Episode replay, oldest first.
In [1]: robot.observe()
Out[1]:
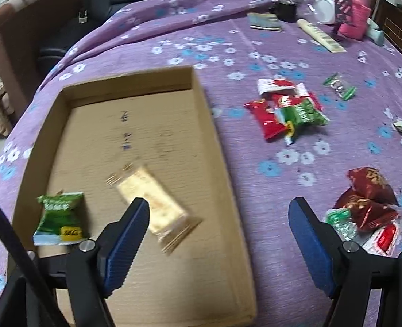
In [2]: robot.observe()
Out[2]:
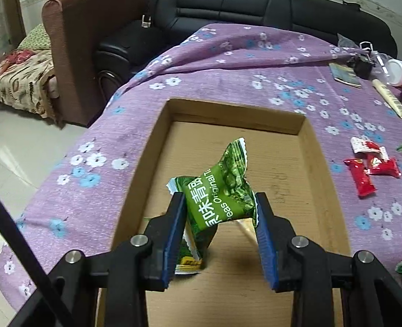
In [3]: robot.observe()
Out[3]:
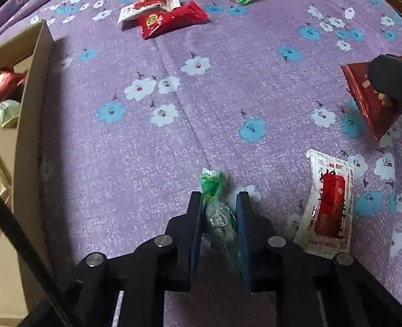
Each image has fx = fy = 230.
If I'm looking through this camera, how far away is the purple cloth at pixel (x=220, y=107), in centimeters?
15.6
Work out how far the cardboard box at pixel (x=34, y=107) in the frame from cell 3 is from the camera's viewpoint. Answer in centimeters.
14.4
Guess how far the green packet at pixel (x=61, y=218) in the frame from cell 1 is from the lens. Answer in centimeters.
16.7
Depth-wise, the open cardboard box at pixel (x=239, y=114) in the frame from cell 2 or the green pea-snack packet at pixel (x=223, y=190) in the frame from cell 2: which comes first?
green pea-snack packet
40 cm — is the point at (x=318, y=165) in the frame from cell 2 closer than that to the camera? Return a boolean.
true
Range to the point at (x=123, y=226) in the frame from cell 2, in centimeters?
18.6
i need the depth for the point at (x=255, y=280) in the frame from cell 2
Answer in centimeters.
18.1
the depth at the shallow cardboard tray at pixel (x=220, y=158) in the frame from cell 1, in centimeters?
19.2
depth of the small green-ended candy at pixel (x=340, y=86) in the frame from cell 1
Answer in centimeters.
29.6
